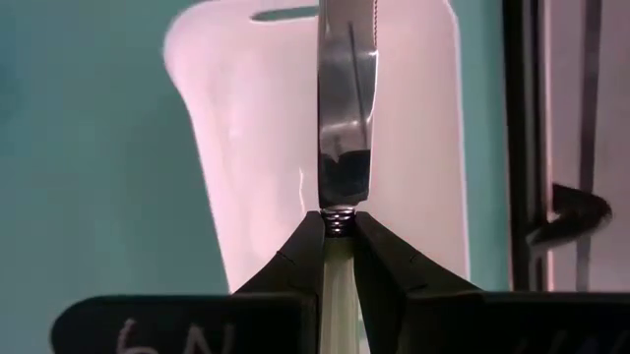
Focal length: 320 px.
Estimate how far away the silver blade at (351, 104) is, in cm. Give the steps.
True size ≈ 1.6 cm
Opposite edges: (318, 104), (373, 104)
Size in pixels = 373 − 318 = 55 px
Distance from the camera = focal length × true size / size in pixels = 320 × 1.6 / 55 = 9.3 cm
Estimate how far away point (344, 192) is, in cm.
10.0
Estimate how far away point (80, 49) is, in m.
0.20
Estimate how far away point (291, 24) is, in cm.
21.9
